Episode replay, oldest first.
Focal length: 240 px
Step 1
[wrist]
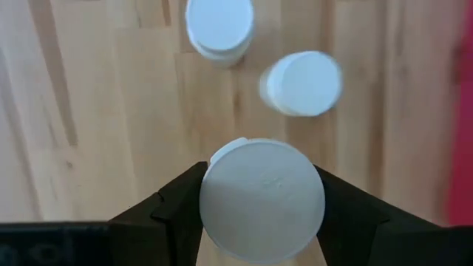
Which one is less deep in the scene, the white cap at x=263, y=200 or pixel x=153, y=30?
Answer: The white cap at x=263, y=200.
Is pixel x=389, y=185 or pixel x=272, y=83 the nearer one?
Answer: Pixel x=272, y=83.
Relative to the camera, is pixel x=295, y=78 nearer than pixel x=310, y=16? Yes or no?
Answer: Yes.
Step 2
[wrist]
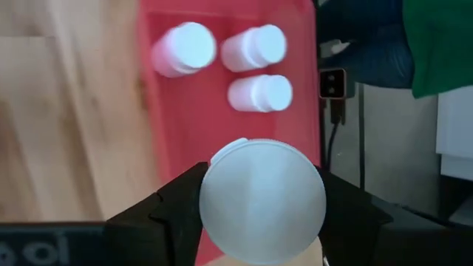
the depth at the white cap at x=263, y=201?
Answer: 3.3 inches.
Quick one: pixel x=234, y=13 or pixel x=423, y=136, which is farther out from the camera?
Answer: Pixel x=423, y=136.
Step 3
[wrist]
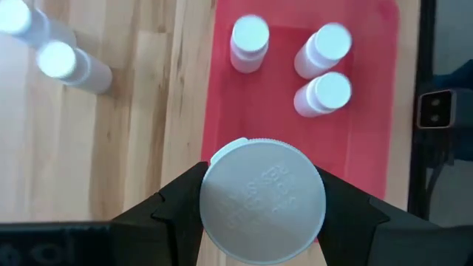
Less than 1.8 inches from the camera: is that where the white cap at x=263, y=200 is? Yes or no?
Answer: No.
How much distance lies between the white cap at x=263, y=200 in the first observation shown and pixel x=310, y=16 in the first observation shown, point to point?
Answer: 6.6 inches.
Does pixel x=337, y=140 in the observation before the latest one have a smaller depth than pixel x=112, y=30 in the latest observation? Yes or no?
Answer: No.
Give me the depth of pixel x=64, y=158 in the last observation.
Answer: 11.6 inches.
